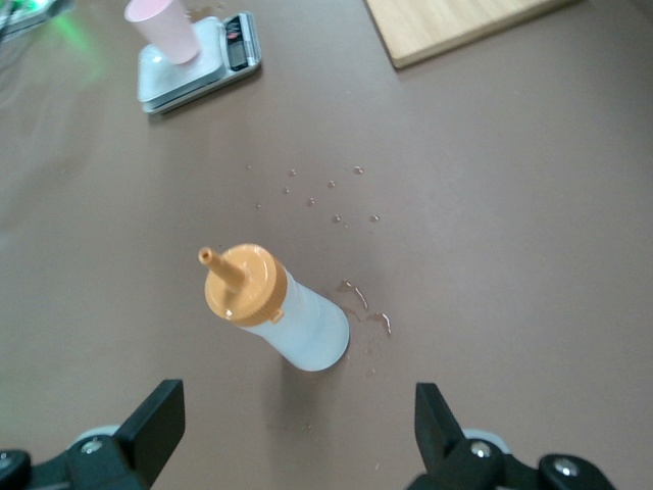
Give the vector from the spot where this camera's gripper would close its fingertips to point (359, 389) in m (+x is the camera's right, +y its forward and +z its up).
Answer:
(0.039, 0.199, -0.072)

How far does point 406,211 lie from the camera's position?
427mm

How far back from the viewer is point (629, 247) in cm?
34.6

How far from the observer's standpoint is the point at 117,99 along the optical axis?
688mm

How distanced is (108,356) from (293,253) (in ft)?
0.821

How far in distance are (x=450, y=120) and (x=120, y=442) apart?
0.452 metres

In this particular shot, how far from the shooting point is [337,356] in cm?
37.1

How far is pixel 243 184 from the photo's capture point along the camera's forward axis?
1.686 feet

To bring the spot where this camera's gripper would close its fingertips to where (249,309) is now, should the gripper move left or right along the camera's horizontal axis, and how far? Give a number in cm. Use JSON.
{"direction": "left", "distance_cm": 3.9}

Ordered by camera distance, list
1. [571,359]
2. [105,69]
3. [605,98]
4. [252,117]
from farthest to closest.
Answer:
[105,69]
[252,117]
[605,98]
[571,359]

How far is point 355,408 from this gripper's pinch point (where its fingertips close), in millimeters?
214

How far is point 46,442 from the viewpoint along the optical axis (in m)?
0.435

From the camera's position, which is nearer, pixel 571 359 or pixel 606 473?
pixel 606 473

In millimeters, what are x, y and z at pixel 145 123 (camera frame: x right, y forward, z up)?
(-298, 636, 200)

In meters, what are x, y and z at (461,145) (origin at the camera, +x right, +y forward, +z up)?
(0.149, 0.442, 0.114)

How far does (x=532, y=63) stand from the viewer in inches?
18.17

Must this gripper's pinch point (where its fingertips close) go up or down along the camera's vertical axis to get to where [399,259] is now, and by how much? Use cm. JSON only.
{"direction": "up", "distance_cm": 4.6}

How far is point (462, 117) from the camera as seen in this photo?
0.458m

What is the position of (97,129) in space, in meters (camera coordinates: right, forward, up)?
(-0.396, 0.668, 0.201)

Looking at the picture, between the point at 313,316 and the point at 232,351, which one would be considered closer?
the point at 313,316

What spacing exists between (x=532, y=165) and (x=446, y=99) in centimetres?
13.6

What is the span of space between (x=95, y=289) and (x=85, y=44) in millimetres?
599

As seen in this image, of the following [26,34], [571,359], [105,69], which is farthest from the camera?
[26,34]

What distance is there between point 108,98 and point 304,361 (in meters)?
0.626

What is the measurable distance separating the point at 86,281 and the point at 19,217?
0.217 metres

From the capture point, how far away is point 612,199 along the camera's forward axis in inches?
14.50

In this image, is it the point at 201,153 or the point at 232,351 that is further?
the point at 201,153
